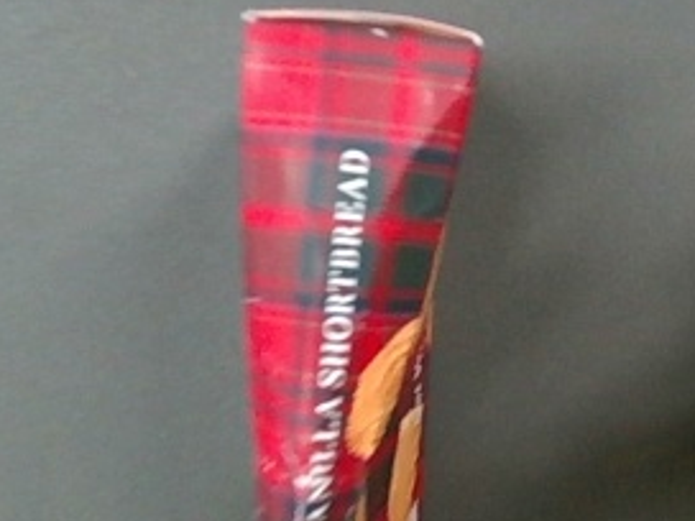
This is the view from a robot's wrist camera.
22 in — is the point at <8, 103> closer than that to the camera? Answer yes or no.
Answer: Yes.
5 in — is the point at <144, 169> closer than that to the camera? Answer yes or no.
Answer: No.
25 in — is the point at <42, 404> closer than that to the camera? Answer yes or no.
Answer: Yes.
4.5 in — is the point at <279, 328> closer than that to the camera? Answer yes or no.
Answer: No.
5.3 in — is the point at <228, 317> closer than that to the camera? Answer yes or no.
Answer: No.
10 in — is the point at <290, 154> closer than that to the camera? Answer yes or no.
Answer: Yes.
